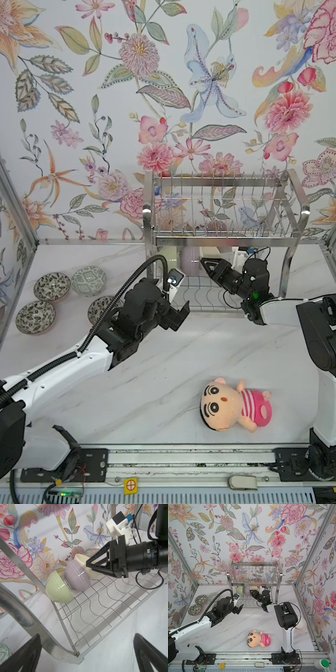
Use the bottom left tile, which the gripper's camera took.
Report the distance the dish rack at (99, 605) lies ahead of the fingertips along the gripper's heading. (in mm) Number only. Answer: 221
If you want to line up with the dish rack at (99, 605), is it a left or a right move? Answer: right
